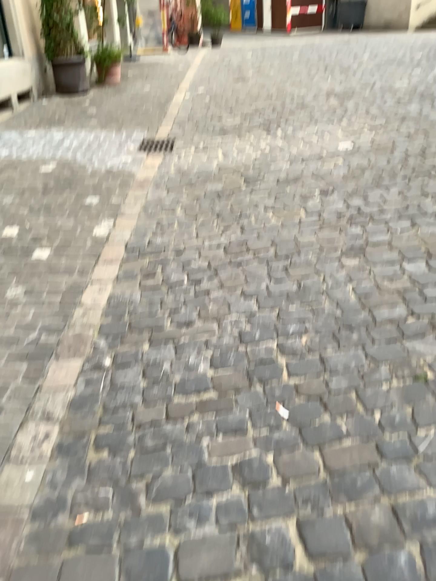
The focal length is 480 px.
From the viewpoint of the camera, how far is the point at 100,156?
484cm

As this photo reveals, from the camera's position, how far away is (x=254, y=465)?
1678 mm

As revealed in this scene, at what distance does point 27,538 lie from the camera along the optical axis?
1523 millimetres

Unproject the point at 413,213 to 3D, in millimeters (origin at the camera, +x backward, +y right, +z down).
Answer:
(-3236, 1301, -506)

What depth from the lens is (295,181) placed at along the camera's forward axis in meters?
3.95

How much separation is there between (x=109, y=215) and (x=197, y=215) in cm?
67

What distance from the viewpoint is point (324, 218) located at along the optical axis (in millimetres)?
3312

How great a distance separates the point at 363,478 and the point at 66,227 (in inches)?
104

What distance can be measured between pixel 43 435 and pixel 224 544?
0.84 metres

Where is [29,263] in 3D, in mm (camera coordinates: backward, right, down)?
(-2990, -1171, -158)

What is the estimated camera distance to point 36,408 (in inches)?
78.2

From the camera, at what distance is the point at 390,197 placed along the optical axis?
11.5 feet

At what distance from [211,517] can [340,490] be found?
43cm

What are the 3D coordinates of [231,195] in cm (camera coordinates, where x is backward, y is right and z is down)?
(-383, 10, -74)

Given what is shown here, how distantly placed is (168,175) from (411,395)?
3118mm

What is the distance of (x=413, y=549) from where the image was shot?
1.37 meters

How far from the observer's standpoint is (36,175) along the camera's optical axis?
14.4 ft

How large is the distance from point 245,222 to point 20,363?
1.79 meters
